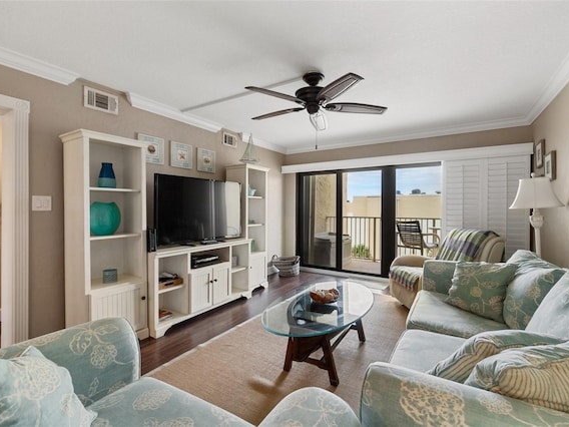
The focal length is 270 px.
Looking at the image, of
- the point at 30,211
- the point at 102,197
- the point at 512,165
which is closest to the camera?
the point at 30,211

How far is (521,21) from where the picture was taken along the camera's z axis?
5.39 ft

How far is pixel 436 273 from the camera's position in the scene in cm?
242

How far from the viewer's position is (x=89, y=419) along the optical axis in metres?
0.98

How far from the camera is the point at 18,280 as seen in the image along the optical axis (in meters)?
2.20

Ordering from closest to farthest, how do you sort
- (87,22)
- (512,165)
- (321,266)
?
1. (87,22)
2. (512,165)
3. (321,266)

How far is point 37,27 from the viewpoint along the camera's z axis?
1.83m

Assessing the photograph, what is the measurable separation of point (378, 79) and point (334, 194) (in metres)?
2.66

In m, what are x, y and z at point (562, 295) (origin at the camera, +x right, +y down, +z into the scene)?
(1.35, 0.39, 1.29)

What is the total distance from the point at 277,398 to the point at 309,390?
86 cm

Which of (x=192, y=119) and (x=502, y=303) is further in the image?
(x=192, y=119)

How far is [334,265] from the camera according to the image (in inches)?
195

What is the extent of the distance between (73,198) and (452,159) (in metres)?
4.36

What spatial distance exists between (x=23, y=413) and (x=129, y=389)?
1.75ft

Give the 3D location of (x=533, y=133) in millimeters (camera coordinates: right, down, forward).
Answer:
(3071, -981, 3290)

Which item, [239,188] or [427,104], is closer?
[427,104]

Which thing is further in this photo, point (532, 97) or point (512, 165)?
point (512, 165)

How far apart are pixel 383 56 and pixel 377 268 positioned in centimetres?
362

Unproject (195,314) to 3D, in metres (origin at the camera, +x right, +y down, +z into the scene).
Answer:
(-0.96, 1.10, 3.02)

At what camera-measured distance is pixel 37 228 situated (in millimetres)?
2308

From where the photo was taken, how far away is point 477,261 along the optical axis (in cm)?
286

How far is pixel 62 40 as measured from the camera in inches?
77.3

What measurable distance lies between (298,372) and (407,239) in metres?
3.16
